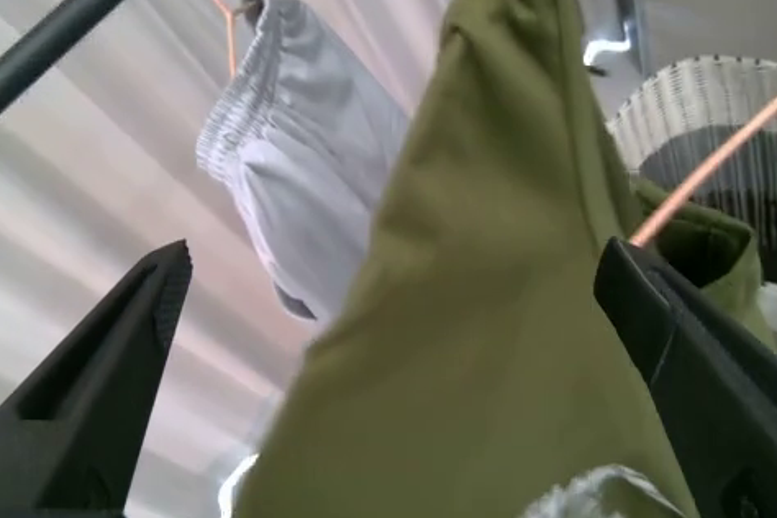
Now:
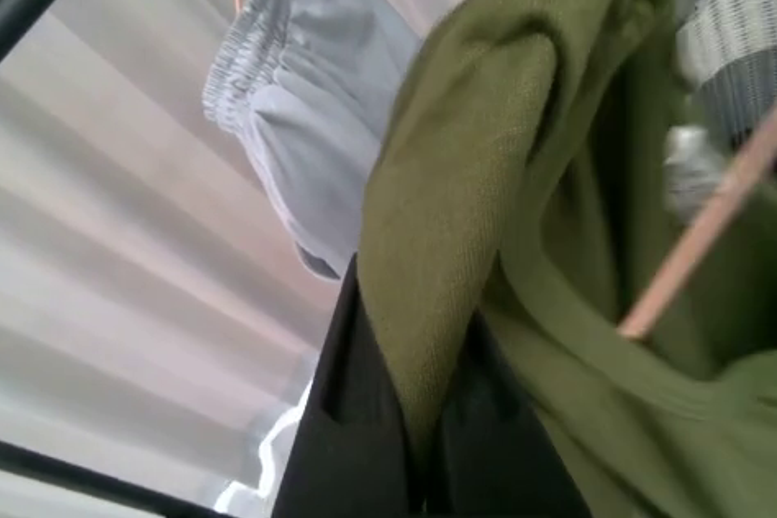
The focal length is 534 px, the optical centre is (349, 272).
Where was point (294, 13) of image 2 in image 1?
[281, 76]
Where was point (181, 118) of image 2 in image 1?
[162, 160]
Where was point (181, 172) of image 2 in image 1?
[158, 212]
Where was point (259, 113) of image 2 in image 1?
[248, 165]
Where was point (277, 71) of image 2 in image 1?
[266, 128]
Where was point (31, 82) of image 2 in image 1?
[18, 118]
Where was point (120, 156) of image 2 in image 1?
[100, 193]
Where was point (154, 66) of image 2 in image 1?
[140, 110]
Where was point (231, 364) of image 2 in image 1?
[196, 405]
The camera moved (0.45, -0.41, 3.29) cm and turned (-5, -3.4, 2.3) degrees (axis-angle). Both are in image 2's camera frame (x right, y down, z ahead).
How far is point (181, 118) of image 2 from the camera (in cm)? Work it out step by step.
Match in image 1: (162, 160)
Lens distortion: small
Corrected for the turn = (162, 160) rotated by (5, 3.4, -2.3) degrees = (188, 120)
Parallax in x = 188 − 181 = 7 px, too small to triangulate
Depth ≈ 107.6 cm
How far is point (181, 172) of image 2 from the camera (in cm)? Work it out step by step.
Match in image 1: (158, 212)
Lens distortion: small
Corrected for the turn = (158, 212) rotated by (5, 3.4, -2.3) degrees = (188, 173)
Parallax in x = 188 − 181 = 7 px, too small to triangulate
Depth ≈ 112.1 cm
